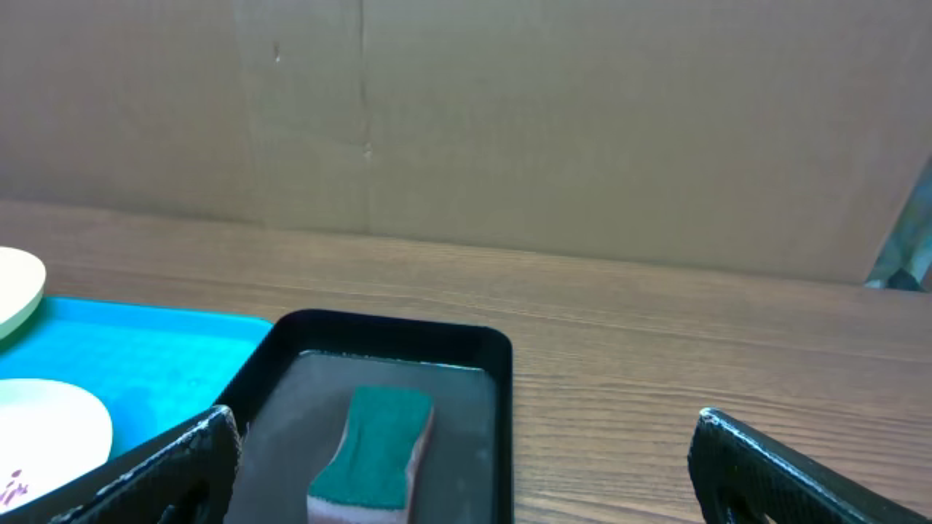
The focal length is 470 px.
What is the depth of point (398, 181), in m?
0.599
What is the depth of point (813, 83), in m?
0.499
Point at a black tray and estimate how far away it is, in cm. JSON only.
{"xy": [318, 336], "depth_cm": 39.4}
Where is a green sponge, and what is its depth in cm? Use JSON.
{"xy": [364, 479], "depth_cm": 25.9}
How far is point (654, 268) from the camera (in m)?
0.605
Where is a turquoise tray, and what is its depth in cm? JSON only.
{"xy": [153, 357], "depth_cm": 38.1}
